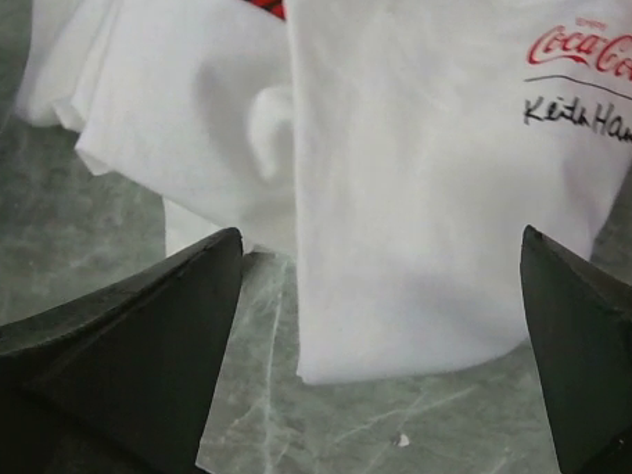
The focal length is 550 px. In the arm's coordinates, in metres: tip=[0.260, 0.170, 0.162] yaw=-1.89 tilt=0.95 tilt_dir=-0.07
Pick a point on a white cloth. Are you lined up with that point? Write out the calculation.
White cloth: pixel (480, 81)
Where the gripper would land if it went straight down: (446, 226)
Error right in the image ≈ 0.010 m
Error up in the image ≈ 0.061 m
Image right, in the arm's axes = (cos(yaw), sin(yaw)) = (cos(-1.89), sin(-1.89)) = (-0.314, -0.949)
Image up, in the arm's axes = (-sin(yaw), cos(yaw)) = (0.949, -0.314)
Move = error right × image right + error up × image up = 0.010 × (-0.314, -0.949) + 0.061 × (0.949, -0.314) = (0.055, -0.029) m
Goal = tip + move = (0.260, 0.170) + (0.055, -0.029) = (0.315, 0.141) m
Distance to move = √(0.055² + (-0.029)²) = 0.062 m
Lined up (within 0.02 m)? 0.062 ≥ 0.02, so no
